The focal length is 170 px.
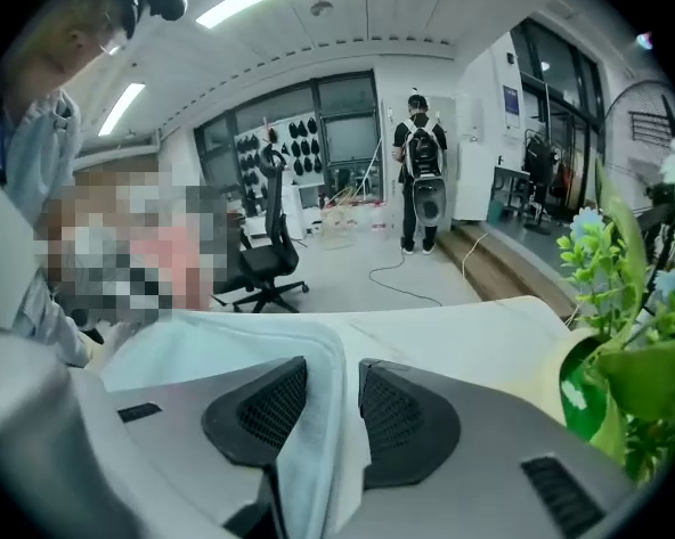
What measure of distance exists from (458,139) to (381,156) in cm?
117.4

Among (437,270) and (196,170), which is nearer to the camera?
(437,270)

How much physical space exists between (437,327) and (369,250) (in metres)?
1.977

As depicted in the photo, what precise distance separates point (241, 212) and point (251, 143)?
4.579 feet

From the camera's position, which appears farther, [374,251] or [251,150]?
[251,150]

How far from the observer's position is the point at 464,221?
2.108 meters

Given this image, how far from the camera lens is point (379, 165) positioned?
2.515m

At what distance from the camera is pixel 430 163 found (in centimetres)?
135.1

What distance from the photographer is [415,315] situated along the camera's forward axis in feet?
0.575

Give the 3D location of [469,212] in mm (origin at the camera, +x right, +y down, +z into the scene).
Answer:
(1748, -769, 1928)

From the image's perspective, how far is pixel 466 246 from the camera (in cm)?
170.0

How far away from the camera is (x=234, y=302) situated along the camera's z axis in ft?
4.289

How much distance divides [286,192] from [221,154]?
6.330ft

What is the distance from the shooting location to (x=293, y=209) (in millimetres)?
2500

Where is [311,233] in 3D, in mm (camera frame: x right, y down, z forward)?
(-433, -621, 2871)

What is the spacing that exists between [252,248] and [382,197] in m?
2.288

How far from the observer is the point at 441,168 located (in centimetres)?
134.7

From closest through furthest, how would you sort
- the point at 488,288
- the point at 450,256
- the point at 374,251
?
the point at 488,288 → the point at 450,256 → the point at 374,251

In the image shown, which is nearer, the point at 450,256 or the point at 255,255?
the point at 255,255

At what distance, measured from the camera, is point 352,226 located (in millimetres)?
2479

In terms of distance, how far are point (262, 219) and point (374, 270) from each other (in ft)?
8.269

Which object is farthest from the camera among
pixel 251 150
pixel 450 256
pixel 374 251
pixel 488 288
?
pixel 251 150

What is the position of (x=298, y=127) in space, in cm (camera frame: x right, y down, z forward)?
(-64.0, -239.4, 238.7)
